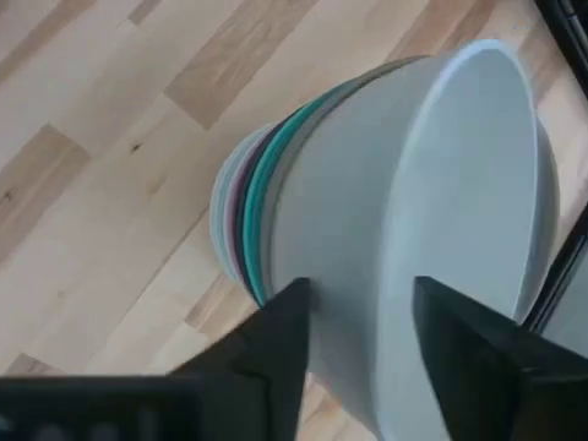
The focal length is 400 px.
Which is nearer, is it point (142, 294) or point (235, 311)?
point (142, 294)

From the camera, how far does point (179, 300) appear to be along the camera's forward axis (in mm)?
357

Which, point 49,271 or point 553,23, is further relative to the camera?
point 553,23

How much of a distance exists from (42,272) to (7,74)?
0.473 feet

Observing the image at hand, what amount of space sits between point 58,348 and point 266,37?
31.1cm

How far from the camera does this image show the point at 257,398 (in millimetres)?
55

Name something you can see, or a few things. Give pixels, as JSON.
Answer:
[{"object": "whitish bowl", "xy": [422, 210]}]

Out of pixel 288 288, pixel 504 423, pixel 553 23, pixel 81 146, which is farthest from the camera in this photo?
pixel 553 23

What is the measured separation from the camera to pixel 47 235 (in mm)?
312

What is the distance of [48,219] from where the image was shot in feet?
1.022

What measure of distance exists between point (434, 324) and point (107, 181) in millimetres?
300

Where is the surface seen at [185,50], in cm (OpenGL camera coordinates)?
(-8.8, 13.9, -33.3)

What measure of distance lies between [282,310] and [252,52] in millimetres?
321

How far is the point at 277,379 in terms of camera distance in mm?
65

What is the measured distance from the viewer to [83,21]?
304 mm

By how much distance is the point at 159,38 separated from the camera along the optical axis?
0.324 metres

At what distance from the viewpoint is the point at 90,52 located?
0.308 meters

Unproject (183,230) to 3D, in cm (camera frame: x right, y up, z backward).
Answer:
(-9.5, -0.9, -35.1)
